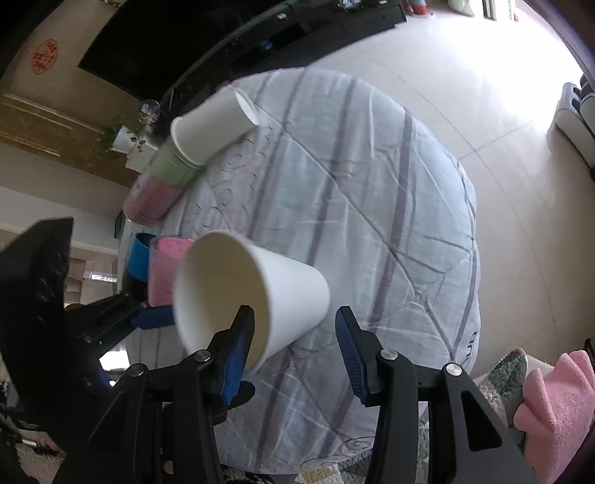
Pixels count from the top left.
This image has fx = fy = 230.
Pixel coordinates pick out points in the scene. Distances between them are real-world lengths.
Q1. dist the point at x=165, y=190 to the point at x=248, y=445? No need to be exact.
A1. Roughly 32 cm

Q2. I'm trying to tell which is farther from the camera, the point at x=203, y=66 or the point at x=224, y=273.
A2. The point at x=203, y=66

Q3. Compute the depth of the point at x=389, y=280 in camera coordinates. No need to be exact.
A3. Roughly 15 cm

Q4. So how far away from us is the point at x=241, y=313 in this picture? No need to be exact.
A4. Roughly 11 cm

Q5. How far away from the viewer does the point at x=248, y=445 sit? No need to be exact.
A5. Roughly 18 cm

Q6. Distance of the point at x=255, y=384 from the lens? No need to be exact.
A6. Roughly 19 cm

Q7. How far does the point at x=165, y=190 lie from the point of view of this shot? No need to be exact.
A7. Roughly 26 cm

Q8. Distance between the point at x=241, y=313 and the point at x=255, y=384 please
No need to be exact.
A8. Roughly 12 cm

